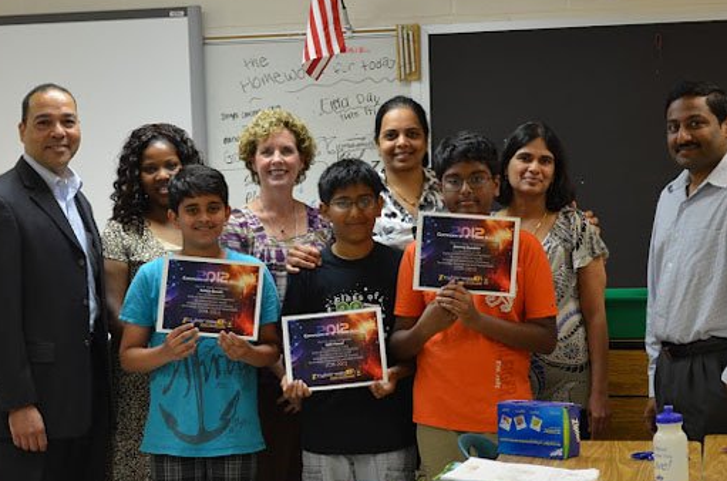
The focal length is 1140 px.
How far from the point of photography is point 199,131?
5237mm

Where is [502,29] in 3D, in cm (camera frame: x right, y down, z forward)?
(63, -96, 516)

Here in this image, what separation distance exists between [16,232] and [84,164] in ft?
6.46

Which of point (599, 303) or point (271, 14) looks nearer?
point (599, 303)

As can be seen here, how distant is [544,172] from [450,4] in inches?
63.7

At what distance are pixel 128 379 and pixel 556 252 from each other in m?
1.47

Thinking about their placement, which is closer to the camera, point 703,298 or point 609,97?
point 703,298

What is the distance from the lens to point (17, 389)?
131 inches

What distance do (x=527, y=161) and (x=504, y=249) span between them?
2.06ft

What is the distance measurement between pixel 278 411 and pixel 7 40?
2571mm

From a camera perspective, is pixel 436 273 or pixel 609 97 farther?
pixel 609 97

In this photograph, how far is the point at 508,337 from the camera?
10.9ft

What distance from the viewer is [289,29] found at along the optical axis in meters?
5.26

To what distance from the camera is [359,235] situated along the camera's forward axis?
11.4ft

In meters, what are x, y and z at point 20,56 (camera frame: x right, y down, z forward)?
(-1.61, -0.86, 5.30)

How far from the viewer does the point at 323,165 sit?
17.3 ft

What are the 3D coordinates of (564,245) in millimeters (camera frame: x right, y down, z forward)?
(670, 17, 3808)

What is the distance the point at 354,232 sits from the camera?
11.4 ft

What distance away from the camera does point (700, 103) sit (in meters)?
3.69

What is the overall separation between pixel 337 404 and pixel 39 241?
1041mm

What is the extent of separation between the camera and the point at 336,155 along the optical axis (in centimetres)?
525
